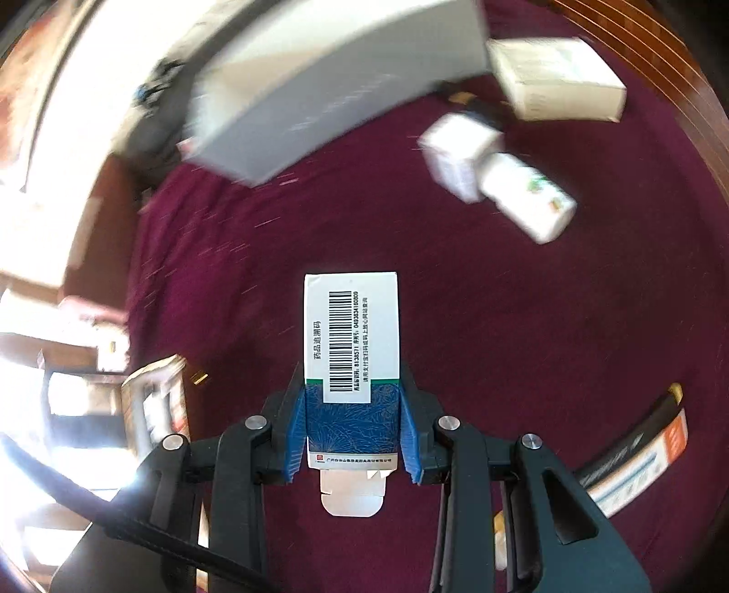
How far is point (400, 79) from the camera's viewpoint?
0.19 m

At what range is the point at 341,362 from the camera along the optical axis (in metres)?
0.10

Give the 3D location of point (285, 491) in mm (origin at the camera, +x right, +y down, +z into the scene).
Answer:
(-57, 168, 194)

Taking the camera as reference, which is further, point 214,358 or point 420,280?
point 214,358

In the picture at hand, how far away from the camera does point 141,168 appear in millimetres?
1130

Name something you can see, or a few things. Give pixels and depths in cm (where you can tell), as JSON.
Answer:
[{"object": "small white box", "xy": [455, 154], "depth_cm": 14.3}, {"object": "smooth white bottle", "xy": [523, 200], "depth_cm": 12.7}, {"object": "long grey box", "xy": [328, 91], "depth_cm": 19.7}, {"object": "carton", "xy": [351, 365], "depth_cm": 9.9}, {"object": "wider box", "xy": [560, 82]}, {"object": "maroon cloth", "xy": [455, 319], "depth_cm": 16.3}]

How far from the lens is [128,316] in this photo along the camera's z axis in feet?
1.42

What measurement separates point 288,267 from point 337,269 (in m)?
0.05

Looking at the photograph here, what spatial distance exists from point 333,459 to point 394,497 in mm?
100

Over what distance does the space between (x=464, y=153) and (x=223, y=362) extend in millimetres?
274

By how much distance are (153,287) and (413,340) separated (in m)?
0.43

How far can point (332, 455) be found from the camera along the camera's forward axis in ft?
0.32

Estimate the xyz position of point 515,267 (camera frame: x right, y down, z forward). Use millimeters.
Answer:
(99, -17, 150)

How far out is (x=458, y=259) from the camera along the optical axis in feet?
0.56

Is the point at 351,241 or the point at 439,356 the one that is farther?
the point at 351,241

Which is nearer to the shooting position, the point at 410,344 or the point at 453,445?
the point at 453,445

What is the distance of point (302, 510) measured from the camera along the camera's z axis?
18.2 centimetres

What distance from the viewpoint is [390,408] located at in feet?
0.31
